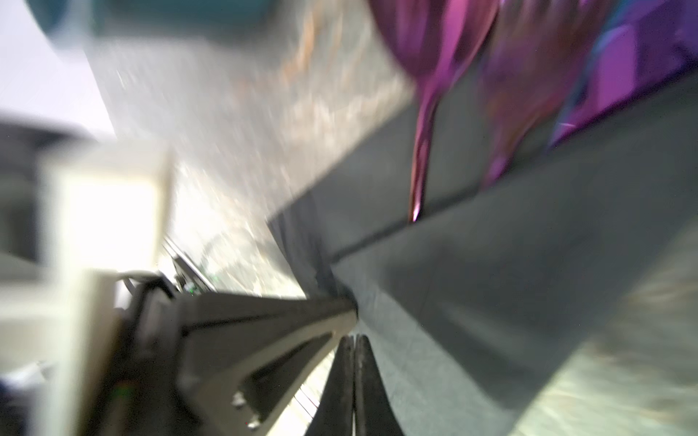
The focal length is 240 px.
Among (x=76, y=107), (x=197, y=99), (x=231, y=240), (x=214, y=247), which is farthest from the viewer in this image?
(x=76, y=107)

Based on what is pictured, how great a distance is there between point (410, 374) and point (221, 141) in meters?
0.19

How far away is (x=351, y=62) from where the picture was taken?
3.74 inches

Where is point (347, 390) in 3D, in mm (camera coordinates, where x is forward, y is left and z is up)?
(68, 2, -47)

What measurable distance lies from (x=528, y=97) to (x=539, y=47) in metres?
0.01

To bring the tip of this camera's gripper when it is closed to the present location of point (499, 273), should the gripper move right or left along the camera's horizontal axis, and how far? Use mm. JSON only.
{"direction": "right", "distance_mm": 51}

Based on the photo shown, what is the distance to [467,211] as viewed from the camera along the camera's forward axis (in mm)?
83

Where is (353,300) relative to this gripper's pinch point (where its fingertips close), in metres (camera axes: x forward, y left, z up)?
(0.045, -0.001, 0.002)

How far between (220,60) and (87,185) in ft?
0.42

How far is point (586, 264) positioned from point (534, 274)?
1.3 centimetres

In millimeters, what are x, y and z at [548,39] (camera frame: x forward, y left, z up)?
(58, -47, 38)

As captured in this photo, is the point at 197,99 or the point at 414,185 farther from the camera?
the point at 197,99

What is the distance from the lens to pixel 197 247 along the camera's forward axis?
12.68 inches

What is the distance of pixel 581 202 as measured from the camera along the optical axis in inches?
2.54

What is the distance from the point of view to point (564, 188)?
6.6 cm

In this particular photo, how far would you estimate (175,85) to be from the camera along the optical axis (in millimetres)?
205

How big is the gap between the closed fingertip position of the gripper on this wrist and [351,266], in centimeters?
4.2

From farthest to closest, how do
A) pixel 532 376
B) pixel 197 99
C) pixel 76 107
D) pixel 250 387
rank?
pixel 76 107 → pixel 197 99 → pixel 250 387 → pixel 532 376

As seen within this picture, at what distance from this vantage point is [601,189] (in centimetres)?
6.1

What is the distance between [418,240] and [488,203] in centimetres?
3.0

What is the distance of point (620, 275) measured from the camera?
0.07 meters

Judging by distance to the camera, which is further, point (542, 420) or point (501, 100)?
point (542, 420)

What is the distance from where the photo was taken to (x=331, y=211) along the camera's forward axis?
5.02 inches

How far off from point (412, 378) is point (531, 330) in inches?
2.81

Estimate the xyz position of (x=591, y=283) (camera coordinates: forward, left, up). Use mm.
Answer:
(69, -67, -19)

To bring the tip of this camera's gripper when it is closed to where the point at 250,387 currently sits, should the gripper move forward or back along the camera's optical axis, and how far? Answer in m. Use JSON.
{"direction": "forward", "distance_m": 0.021}

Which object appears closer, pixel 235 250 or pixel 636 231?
pixel 636 231
